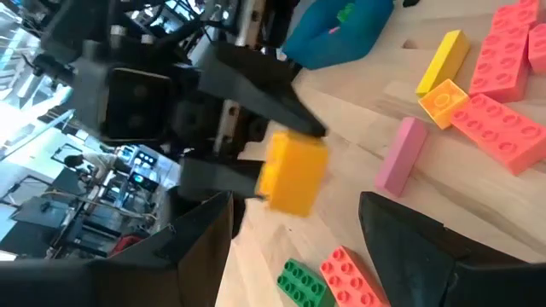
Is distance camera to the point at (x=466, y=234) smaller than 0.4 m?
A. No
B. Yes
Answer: B. Yes
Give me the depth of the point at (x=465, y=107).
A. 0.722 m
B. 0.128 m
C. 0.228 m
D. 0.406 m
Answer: C. 0.228 m
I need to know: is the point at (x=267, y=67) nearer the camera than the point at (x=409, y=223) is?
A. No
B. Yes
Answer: A. No
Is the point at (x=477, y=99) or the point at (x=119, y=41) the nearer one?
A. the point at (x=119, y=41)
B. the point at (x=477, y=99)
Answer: A. the point at (x=119, y=41)
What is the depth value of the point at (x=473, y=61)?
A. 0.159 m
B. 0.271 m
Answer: B. 0.271 m
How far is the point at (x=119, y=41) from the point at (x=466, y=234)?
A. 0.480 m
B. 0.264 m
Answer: B. 0.264 m
